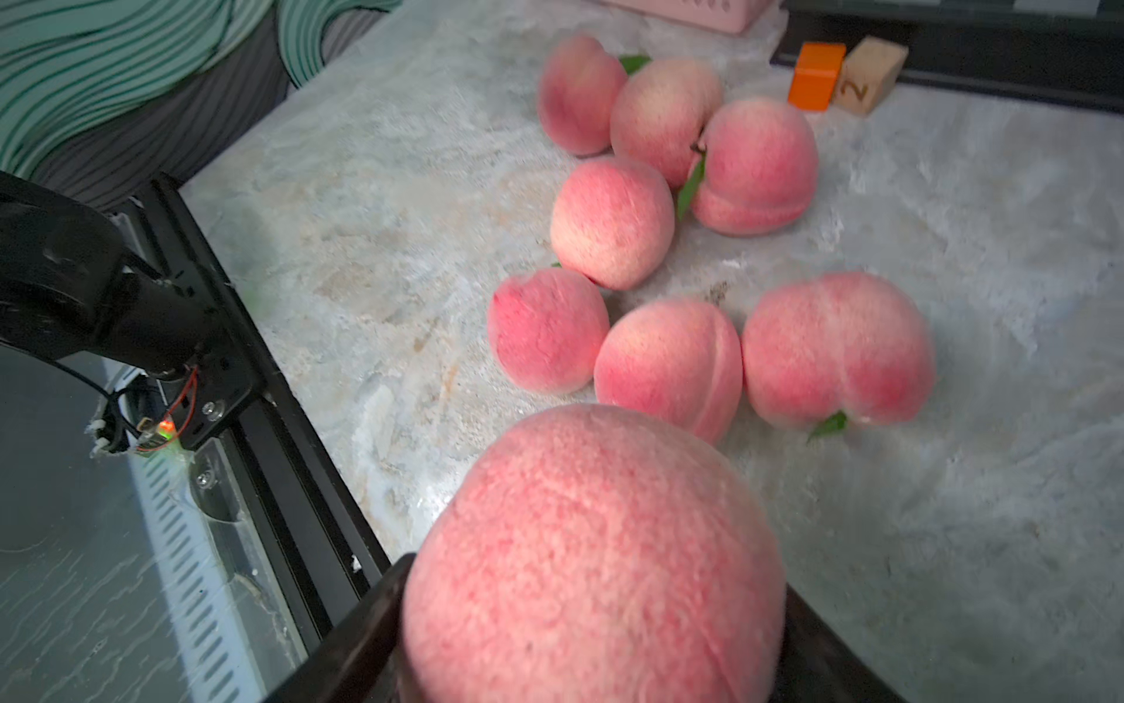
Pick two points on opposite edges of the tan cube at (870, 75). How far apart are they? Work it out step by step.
Physical size ≈ 3.8 cm
Edge pixels: (843, 63), (892, 86)
Size in the image = sqrt((892 - 843)^2 + (86 - 63)^2) = 54 px
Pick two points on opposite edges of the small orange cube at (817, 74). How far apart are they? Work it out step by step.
Physical size ≈ 2.9 cm
Edge pixels: (795, 68), (836, 80)
Size in the image = sqrt((836 - 795)^2 + (80 - 68)^2) = 43 px
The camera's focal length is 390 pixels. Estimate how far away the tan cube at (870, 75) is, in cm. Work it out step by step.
Depth = focal length * physical size / size in the image = 390 * 3.8 / 54 = 27.4 cm
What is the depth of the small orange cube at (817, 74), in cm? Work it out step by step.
Depth = focal length * physical size / size in the image = 390 * 2.9 / 43 = 26.3 cm
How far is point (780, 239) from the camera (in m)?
0.266
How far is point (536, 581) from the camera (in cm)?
6.7
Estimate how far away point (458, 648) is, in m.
0.067
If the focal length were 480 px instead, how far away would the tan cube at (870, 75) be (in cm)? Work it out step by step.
Depth = focal length * physical size / size in the image = 480 * 3.8 / 54 = 33.8 cm
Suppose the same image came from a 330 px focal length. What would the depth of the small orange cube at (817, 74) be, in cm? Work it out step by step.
Depth = focal length * physical size / size in the image = 330 * 2.9 / 43 = 22.3 cm
